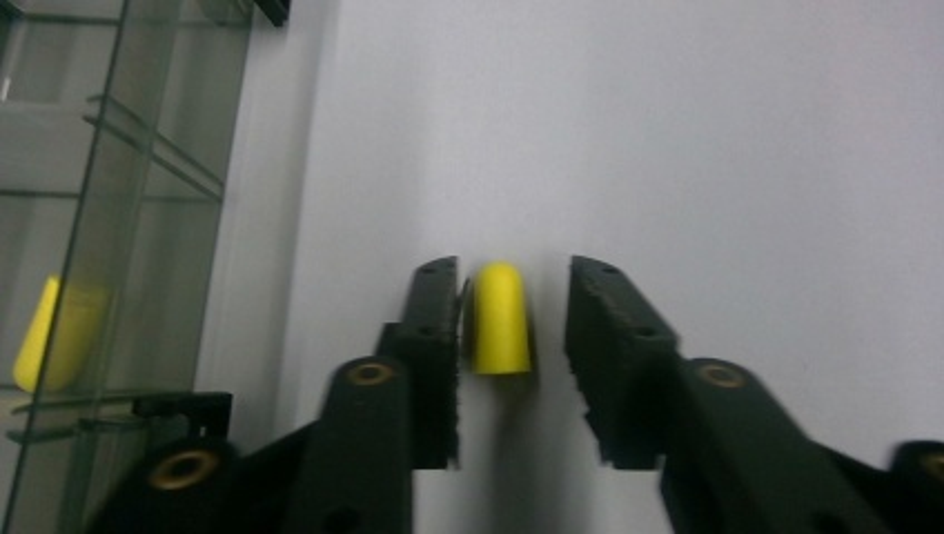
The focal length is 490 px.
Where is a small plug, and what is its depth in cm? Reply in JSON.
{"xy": [499, 321], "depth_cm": 10.3}
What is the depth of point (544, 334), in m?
0.11
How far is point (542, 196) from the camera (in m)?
0.12
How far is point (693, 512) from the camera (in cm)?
6.2
